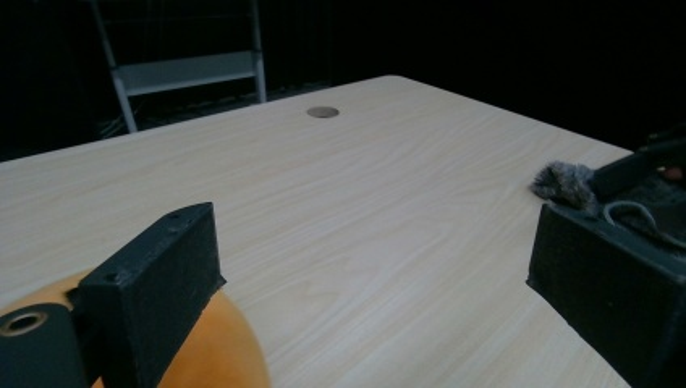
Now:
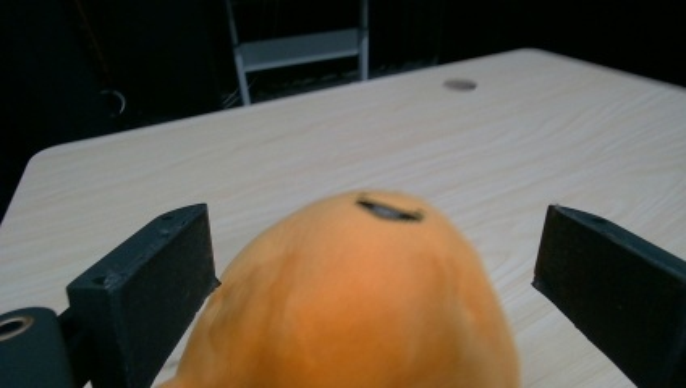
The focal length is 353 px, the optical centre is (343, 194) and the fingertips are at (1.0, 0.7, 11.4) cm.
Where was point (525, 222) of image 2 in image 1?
[360, 255]
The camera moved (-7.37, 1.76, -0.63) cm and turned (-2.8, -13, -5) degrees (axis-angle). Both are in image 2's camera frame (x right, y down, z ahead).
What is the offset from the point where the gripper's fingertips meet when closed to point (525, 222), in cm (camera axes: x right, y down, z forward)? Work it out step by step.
Match in image 1: (360, 255)
Lens distortion: small
Corrected for the turn = (360, 255) rotated by (2.8, 13, 5) degrees = (437, 244)
Disparity in x = 437 − 525 = -88 px
Pixels from centre = 437 − 343 = 94 px
Depth = (focal length × move right − pixels from centre × move ahead) ÷ disparity = (353 × (-7.37) − 94 × (-0.63)) ÷ (-88) = (-2601.61 − (-59.22)) ÷ (-88) = -2542.39 ÷ (-88) = 28.9 cm
Right of the camera = (x − centre x) × depth ÷ focal length = (525 − 343) × 28.9 ÷ 353 = 14.9 cm
Down from the camera = (y − centre y) × depth ÷ focal length = (222 − 194) × 28.9 ÷ 353 = 2.3 cm
Offset = (right, down, depth) − fingertips = (14.9, 2.3, 28.9) − (1.0, 0.7, 11.4) = (13.9, 1.6, 17.5) cm
Between the fingers? no
